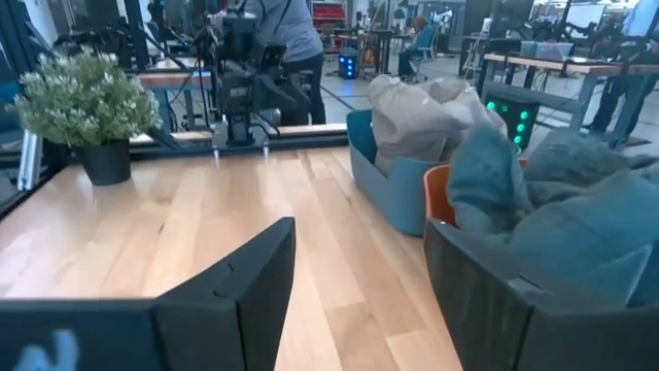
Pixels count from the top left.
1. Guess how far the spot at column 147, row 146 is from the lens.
71.5 cm
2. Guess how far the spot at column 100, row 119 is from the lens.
51.3 cm
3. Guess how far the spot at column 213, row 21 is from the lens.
58.4 cm
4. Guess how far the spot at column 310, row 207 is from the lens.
53.7 cm
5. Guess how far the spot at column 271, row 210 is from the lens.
52.5 cm
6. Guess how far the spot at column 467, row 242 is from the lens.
8.6 cm
